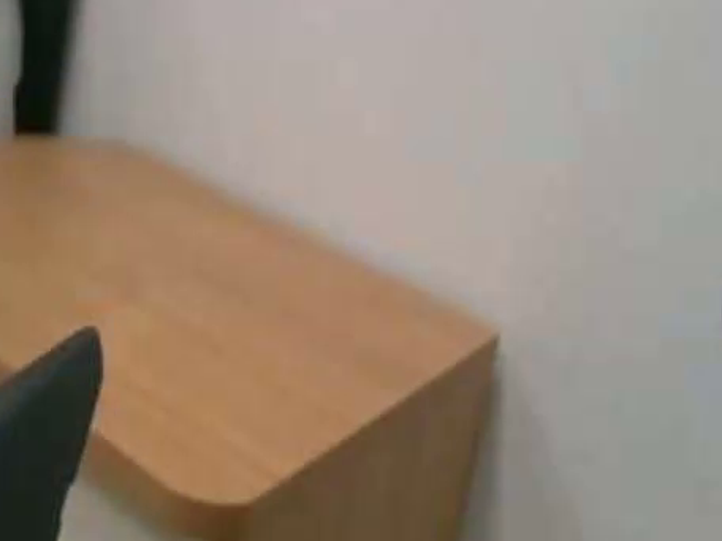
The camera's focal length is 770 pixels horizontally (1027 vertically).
Compared with the surface at column 339, row 391, is the surface at column 613, row 109 closer to the camera?
A) Yes
B) No
Answer: B) No
Estimate the distance that separates the surface at column 616, row 174 and the surface at column 613, row 109.
A) 50 millimetres
B) 34 millimetres
Answer: B) 34 millimetres
What distance separates the surface at column 371, row 83 from the surface at column 540, row 200?
A) 77 millimetres
B) 155 millimetres
Answer: B) 155 millimetres
distance from camera to the surface at column 616, row 174?
A) 1454 millimetres
B) 536 millimetres
C) 883 millimetres
D) 2394 millimetres
Answer: B) 536 millimetres
How far is the surface at column 371, row 83 from me, looking through this camera?
A) 964 millimetres
B) 620 millimetres
C) 398 millimetres
D) 1499 millimetres
Answer: B) 620 millimetres
